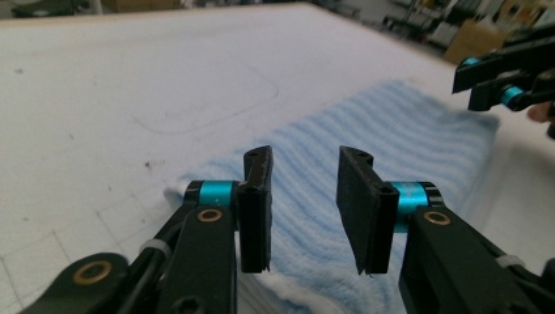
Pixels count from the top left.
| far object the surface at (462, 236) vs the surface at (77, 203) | surface at (77, 203) |
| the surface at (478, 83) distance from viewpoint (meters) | 0.252 |
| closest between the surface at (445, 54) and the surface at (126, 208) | surface at (126, 208) |
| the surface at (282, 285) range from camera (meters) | 0.123 |
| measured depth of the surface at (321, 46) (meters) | 0.426 |
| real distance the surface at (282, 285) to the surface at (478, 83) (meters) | 0.251 |
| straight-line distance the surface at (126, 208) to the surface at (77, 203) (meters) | 0.026 |
